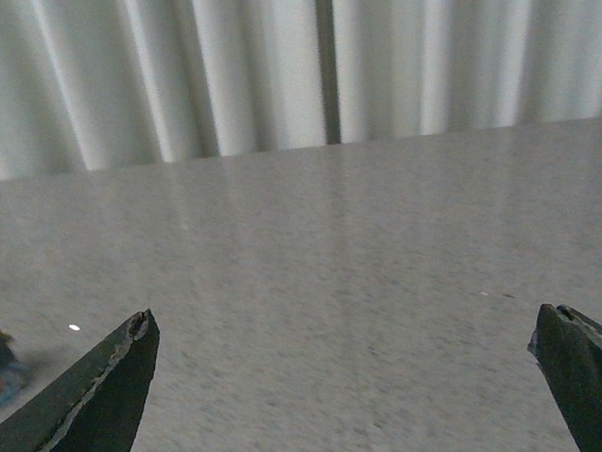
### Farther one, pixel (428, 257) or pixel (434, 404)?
pixel (428, 257)

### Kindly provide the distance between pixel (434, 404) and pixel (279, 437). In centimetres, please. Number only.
9.4

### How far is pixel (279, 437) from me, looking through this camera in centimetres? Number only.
26.8

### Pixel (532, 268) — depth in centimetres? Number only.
38.8

